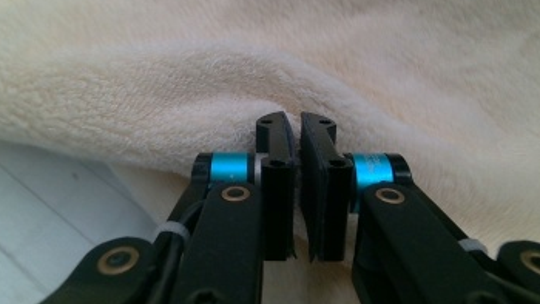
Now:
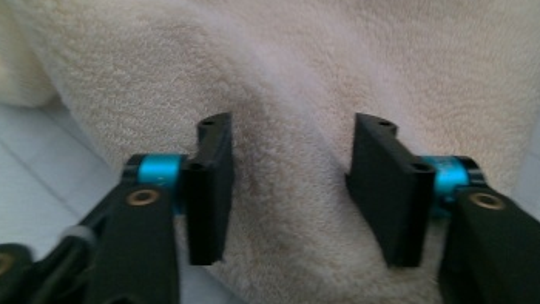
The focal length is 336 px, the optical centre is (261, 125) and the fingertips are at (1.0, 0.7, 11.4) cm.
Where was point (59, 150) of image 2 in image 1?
[9, 201]
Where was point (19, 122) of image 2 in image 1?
out of view
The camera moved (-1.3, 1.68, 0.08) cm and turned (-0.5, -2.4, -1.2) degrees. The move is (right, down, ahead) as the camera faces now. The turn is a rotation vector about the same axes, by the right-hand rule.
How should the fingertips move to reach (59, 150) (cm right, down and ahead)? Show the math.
In image 1: (9, 201)
Lens distortion: small
Without the rotation = (9, 201) rotated by (0.5, 2.4, 1.2) degrees = (29, 191)
Shift in y = 191 − 150 = 41 px
Pixels from centre = 191 − 125 = 66 px
Depth = (focal length × move down − pixels from centre × move ahead) / shift = (336 × 1.68 − 66 × 0.08) / 41 = (564.48 − 5.28) / 41 = 559.2 / 41 = 13.6 cm
Right of the camera = (x − centre x) × depth / focal length = (59 − 261) × 13.6 / 336 = -8.2 cm
Down from the camera = (y − centre y) × depth / focal length = (150 − 125) × 13.6 / 336 = 1.0 cm
From the fingertips = (right, down, depth) − fingertips = (-8.2, 1.0, 13.6) − (1.0, 0.7, 11.4) = (-9.2, 0.3, 2.2) cm
Between the fingers? no
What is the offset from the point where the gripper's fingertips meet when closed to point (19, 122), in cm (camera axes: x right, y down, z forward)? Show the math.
In image 1: out of view, so can't triangulate
Depth ≈ 14.3 cm
Right of the camera = (x − centre x) × depth / focal length = (19 − 261) × 14.3 / 336 = -10.3 cm
Down from the camera = (y − centre y) × depth / focal length = (122 − 125) × 14.3 / 336 = -0.1 cm
From the fingertips = (right, down, depth) − fingertips = (-10.3, -0.1, 14.3) − (1.0, 0.7, 11.4) = (-11.3, -0.8, 2.9) cm
Between the fingers? no
